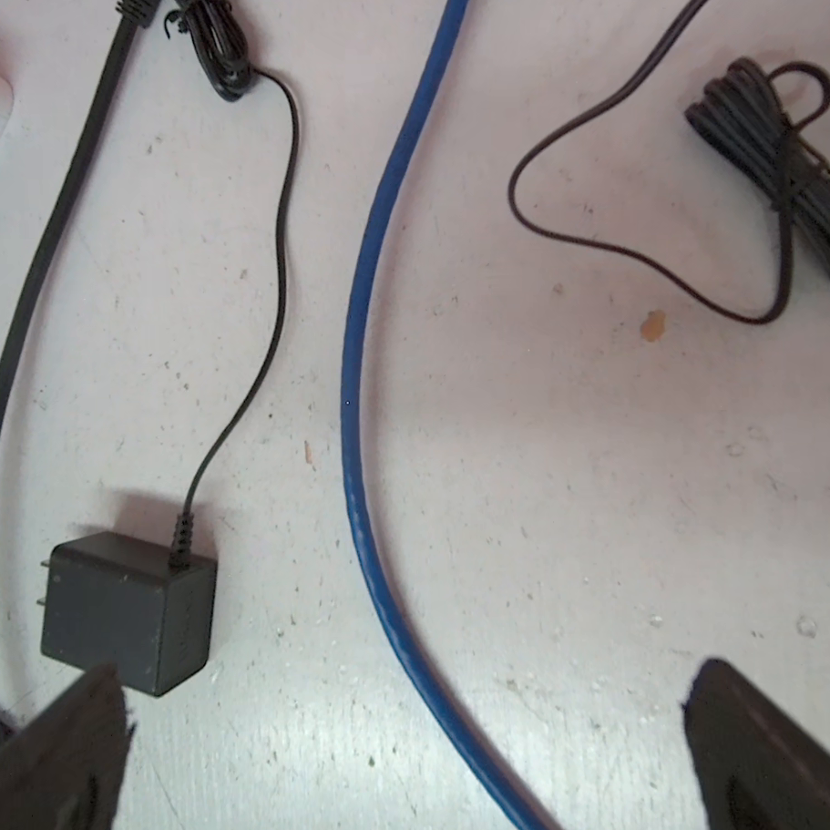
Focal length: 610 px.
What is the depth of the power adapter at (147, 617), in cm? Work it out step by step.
True size ≈ 5.5 cm
Edges: (47, 590), (211, 635)
Apparent size = sqrt((211 - 47)^2 + (635 - 590)^2) = 170 px
Distance from the camera = focal length * true size / apparent size = 610 * 5.5 / 170 = 19.7 cm
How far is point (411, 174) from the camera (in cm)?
19.2
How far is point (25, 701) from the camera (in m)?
0.24
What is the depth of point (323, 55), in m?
0.20
